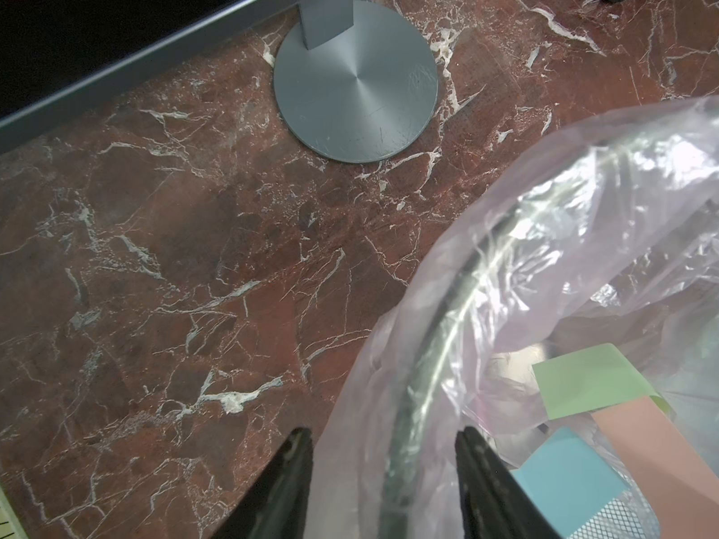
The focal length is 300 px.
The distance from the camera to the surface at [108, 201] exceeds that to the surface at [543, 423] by 0.119 metres.
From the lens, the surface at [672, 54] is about 0.374 metres away.
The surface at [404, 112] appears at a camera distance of 0.360 metres.
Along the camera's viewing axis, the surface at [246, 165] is 0.368 metres out.
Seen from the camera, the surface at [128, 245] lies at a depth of 0.359 metres.
